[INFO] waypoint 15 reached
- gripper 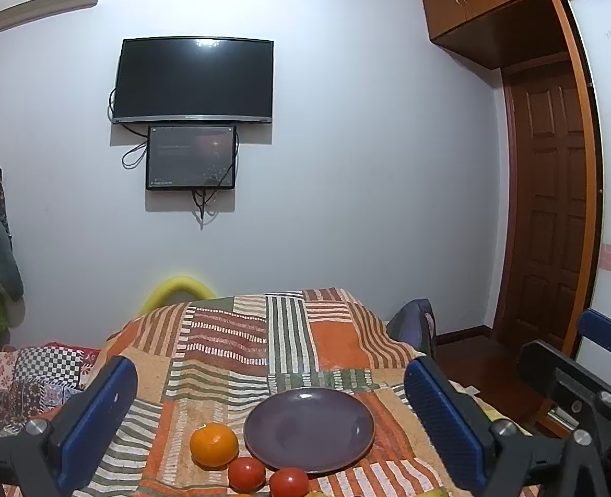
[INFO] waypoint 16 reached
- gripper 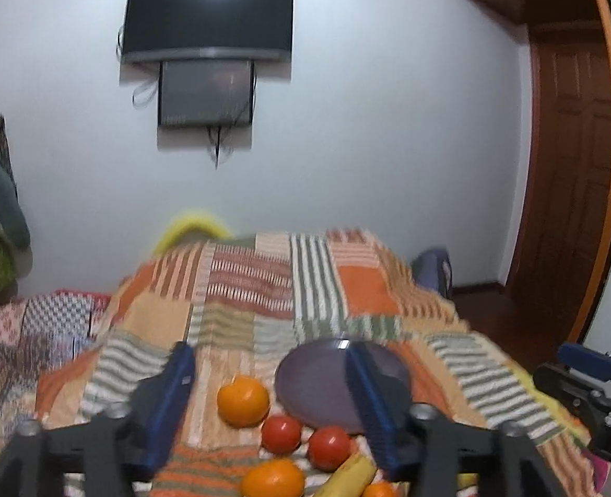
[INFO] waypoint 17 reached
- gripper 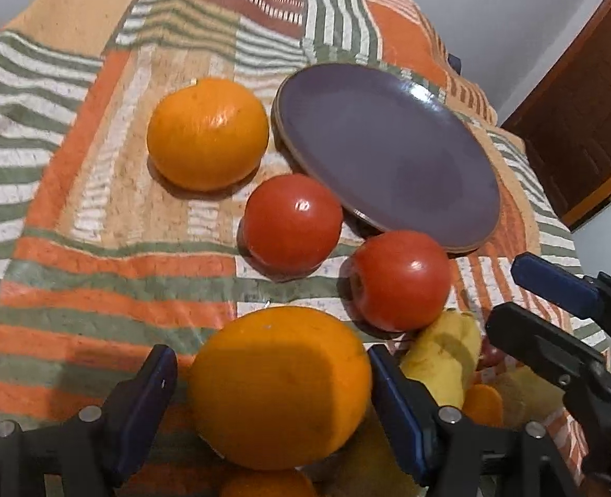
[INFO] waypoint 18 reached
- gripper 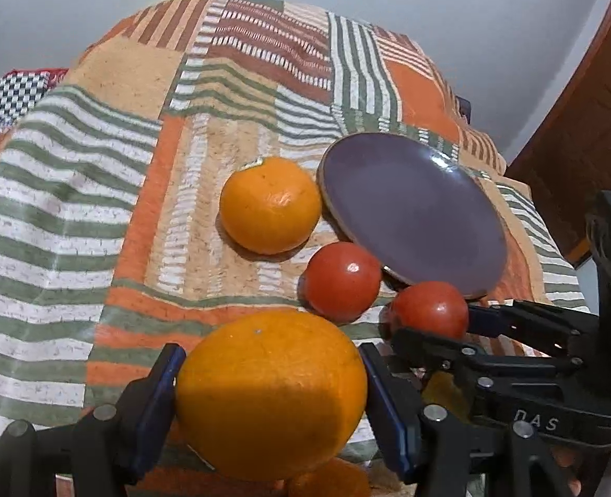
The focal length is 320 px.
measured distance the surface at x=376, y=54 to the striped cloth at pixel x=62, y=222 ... 0.55 meters
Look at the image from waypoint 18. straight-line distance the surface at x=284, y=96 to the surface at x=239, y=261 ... 0.24 meters
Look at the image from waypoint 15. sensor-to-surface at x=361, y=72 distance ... 1.54 meters
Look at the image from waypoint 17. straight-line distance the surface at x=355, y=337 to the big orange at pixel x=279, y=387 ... 0.03 meters
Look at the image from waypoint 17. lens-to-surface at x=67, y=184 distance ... 0.14 meters
